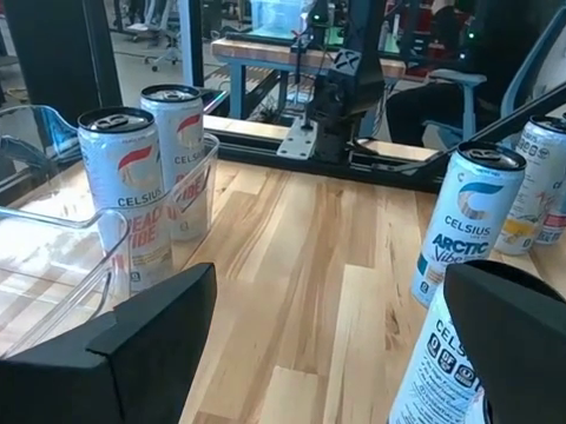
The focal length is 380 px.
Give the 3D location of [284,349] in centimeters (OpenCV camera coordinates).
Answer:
(0.2, 11.5, 31.8)

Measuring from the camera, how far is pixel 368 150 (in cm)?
61.9

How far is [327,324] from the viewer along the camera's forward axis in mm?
343

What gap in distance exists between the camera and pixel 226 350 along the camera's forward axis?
12.37 inches

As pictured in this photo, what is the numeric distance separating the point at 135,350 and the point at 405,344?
1.006ft

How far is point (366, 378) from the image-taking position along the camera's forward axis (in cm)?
29.8

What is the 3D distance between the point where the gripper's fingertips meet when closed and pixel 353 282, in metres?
0.294

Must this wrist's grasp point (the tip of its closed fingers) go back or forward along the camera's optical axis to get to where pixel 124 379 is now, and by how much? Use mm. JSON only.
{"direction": "back", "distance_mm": 45}

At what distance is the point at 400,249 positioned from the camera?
44.5 cm

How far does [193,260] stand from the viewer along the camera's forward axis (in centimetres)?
40.8

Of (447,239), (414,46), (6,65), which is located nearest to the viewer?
(447,239)

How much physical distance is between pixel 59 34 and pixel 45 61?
0.196 meters

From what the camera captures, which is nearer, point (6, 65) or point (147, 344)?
point (147, 344)

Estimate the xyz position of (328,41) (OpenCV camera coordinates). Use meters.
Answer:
(0.186, -0.692, 1.548)

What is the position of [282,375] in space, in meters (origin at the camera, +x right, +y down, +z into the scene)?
(0.000, 0.128, 0.297)

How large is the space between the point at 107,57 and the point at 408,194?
293.3 cm

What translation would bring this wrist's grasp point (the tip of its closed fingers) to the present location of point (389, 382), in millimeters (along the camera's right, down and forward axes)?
(69, 115, 188)

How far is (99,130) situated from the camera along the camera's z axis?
28.7cm

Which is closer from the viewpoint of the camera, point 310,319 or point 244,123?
point 310,319

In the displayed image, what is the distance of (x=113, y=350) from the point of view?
0.062 metres

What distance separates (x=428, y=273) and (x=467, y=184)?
9.7 cm

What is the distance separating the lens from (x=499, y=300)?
7.9 centimetres

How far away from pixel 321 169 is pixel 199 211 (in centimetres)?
23.7

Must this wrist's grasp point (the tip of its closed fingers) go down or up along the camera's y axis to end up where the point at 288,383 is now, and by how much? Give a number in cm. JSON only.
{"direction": "down", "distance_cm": 11.2}

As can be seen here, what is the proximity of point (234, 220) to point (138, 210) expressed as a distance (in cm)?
17.2

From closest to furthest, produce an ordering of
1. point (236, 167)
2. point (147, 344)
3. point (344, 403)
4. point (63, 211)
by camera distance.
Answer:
point (147, 344) → point (344, 403) → point (63, 211) → point (236, 167)

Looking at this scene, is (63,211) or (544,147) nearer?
(544,147)
